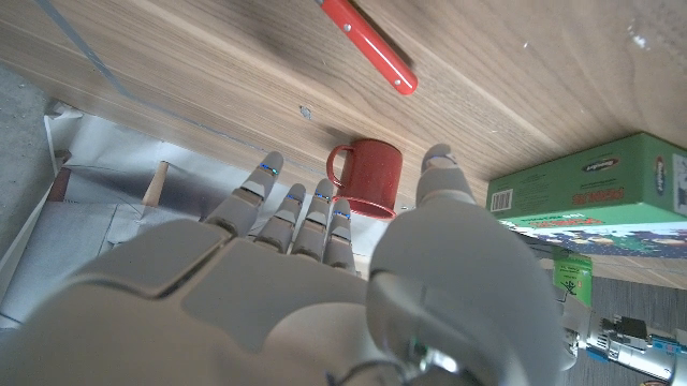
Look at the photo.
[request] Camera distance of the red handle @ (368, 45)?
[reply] 6.4 inches
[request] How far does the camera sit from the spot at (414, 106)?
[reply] 9.1 inches
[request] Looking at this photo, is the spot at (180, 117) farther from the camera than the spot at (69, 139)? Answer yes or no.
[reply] No
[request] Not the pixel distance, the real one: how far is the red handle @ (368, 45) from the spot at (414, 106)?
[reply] 3.4 inches
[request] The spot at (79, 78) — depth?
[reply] 15.5 inches
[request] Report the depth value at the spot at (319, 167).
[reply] 19.2 inches
